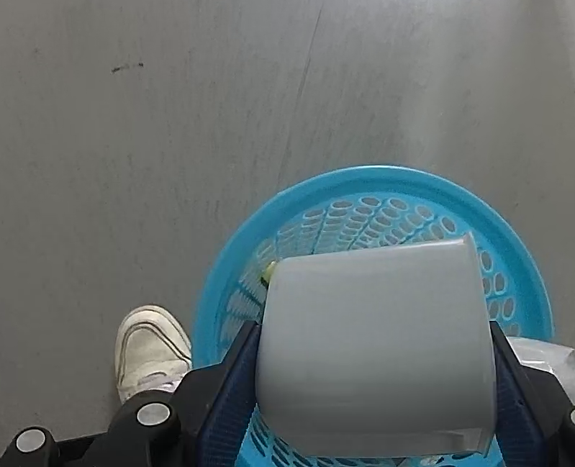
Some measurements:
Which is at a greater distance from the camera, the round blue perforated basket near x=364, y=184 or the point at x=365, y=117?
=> the point at x=365, y=117
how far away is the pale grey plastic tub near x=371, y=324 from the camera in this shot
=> 4.0 inches
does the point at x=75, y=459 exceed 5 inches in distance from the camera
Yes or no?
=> no
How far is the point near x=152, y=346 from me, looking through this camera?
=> 17.4 inches
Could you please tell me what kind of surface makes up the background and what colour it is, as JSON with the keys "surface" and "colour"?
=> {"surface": "floor", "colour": "grey"}
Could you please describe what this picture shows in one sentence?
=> A dark gripper holds a smooth, pale grey object with rounded edges above a round blue perforated basket on a grey floor, with a white shoe visible to the left.
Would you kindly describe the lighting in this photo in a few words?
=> Fairly even, slightly dim lighting.
